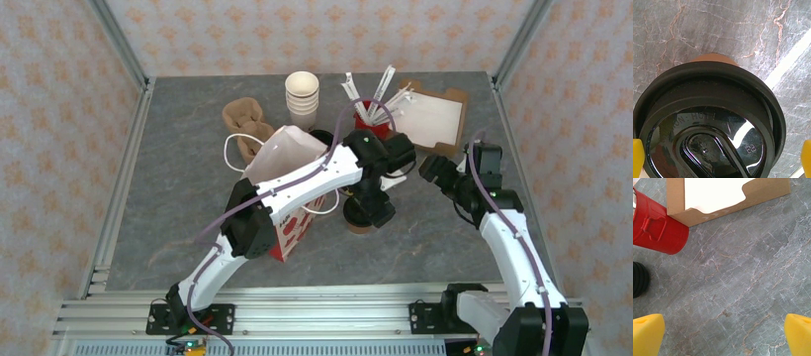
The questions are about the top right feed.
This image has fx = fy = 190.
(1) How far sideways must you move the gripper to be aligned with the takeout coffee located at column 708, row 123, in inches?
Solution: 0.3 in to the left, more or less.
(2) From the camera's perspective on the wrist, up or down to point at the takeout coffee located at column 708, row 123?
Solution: It's up.
